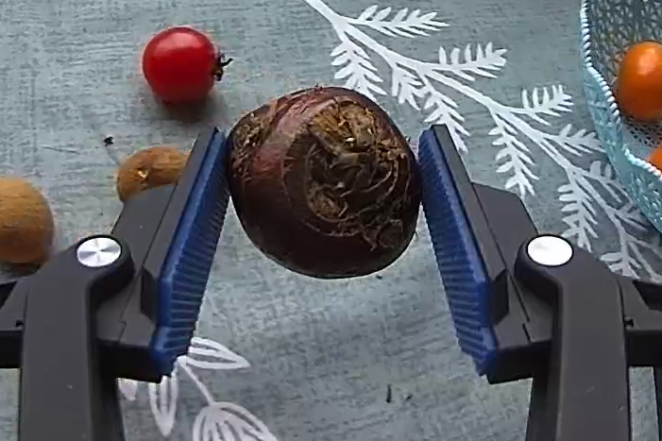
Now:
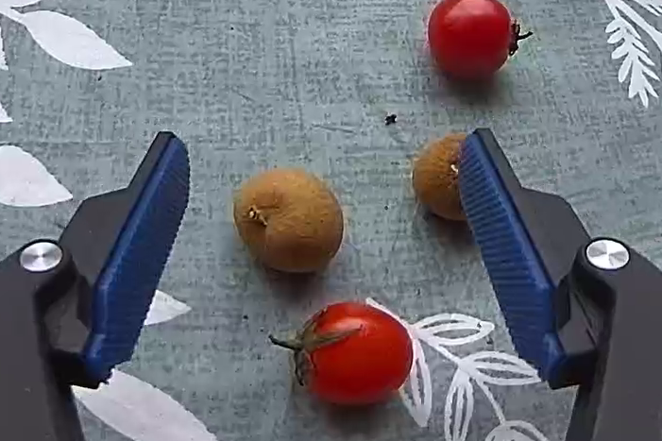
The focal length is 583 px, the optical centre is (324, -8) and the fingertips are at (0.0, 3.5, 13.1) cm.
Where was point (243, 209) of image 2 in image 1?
out of view
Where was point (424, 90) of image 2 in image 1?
[143, 115]
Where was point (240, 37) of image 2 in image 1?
out of view
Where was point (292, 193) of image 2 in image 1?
[3, 193]
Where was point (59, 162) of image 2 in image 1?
out of view
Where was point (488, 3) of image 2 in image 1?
[194, 37]
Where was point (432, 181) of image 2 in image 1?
[126, 188]
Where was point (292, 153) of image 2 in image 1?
[26, 170]
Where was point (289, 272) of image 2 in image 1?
[12, 261]
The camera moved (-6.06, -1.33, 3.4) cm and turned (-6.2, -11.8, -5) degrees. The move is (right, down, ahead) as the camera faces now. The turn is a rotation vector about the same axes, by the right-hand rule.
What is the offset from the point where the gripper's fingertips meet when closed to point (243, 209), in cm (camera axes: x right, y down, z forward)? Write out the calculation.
Same point in image 1: out of view, so can't triangulate
Estimated depth ≈ 13.8 cm
Right of the camera ≈ -2.0 cm
Down from the camera ≈ 5.4 cm
From the fingertips = (right, down, depth) - fingertips = (-2.0, 5.4, 13.8) - (0.0, 3.5, 13.1) = (-2.0, 1.9, 0.7) cm
Between the fingers? no
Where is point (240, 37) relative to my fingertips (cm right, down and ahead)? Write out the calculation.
Same point in image 1: out of view, so can't triangulate
Estimated depth ≈ 19.3 cm
Right of the camera = (x - centre x) * depth / focal length = (240 - 324) * 19.3 / 583 = -2.8 cm
Down from the camera = (y - centre y) * depth / focal length = (37 - (-8)) * 19.3 / 583 = 1.5 cm
From the fingertips = (right, down, depth) - fingertips = (-2.8, 1.5, 19.3) - (0.0, 3.5, 13.1) = (-2.8, -2.0, 6.2) cm
Between the fingers? no
